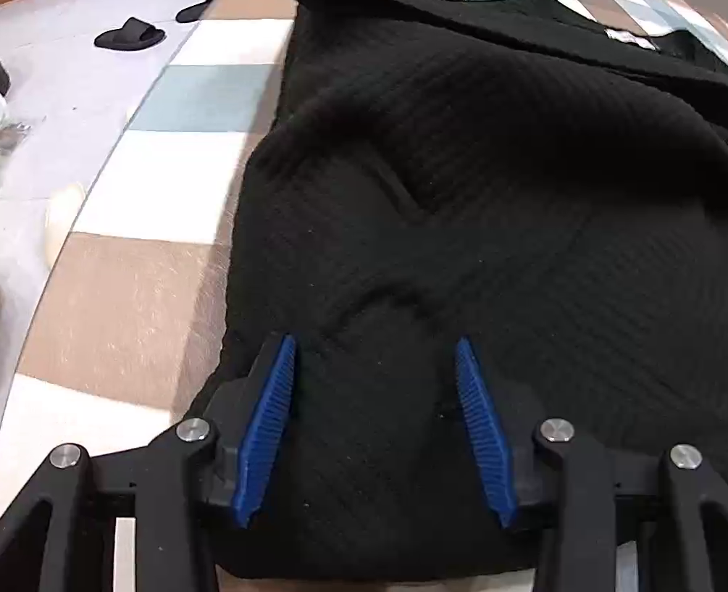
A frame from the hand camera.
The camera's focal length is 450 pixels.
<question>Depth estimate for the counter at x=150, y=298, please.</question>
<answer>6.6 in</answer>
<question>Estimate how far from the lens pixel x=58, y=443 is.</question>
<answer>5.2 in</answer>
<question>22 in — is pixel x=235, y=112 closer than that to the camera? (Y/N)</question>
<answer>Y</answer>
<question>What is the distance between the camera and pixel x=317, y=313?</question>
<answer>5.3 in</answer>
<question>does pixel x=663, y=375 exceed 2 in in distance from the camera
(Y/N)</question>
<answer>Y</answer>
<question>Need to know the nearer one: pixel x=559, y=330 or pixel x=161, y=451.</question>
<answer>pixel x=161, y=451</answer>
